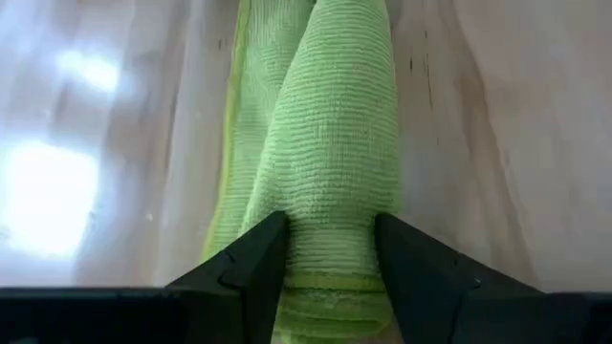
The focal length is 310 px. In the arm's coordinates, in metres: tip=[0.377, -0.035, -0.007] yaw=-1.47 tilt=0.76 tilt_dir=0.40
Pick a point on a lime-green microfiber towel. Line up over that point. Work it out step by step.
Lime-green microfiber towel: pixel (311, 162)
Spot straight below the gripper: (337, 228)
Error right in the picture: about -0.005 m
Error up in the picture: about 0.020 m
Picture right, in the arm's axes = (cos(yaw), sin(yaw)) = (cos(-1.47), sin(-1.47)) = (0.101, -0.995)
Picture up, in the arm's axes = (-sin(yaw), cos(yaw)) = (0.995, 0.101)
Move = error right * picture right + error up * picture up = -0.005 * (0.101, -0.995) + 0.020 * (0.995, 0.101) = (0.019, 0.007) m
Target = tip + move = (0.377, -0.035) + (0.019, 0.007) = (0.396, -0.028) m
Length of the move = sqrt(0.019^2 + 0.007^2) = 0.02025 m
Lined up to begin with (within 0.02 m)? 0.02025 >= 0.02, so no
